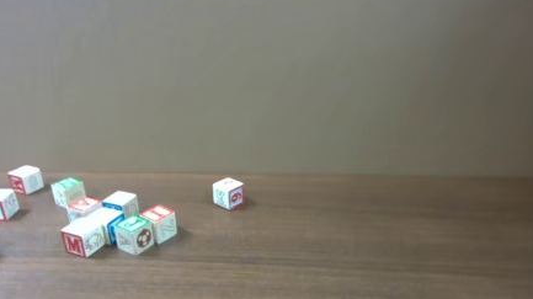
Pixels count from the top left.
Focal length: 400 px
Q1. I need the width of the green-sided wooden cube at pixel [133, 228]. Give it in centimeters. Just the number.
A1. 3.9

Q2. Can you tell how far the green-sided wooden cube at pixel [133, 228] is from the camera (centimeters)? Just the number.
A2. 42.9

